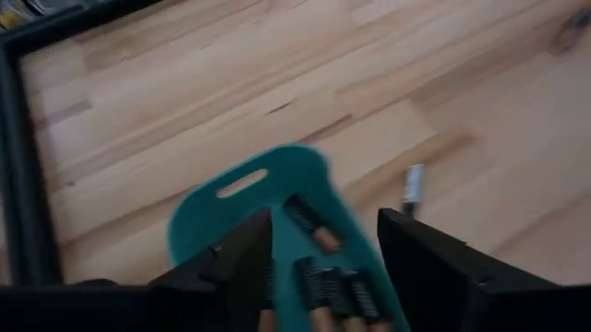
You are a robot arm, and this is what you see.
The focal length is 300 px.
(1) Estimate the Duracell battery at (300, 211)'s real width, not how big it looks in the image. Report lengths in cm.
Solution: 1.6 centimetres
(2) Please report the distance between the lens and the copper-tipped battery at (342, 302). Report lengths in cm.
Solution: 18.6 centimetres
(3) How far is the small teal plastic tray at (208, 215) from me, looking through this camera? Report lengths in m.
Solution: 0.192 metres
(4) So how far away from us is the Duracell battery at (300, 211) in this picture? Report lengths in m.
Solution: 0.215 metres
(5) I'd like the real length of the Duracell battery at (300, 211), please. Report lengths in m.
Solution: 0.050 metres
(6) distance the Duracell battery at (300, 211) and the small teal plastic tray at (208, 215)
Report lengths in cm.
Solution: 6.4 centimetres
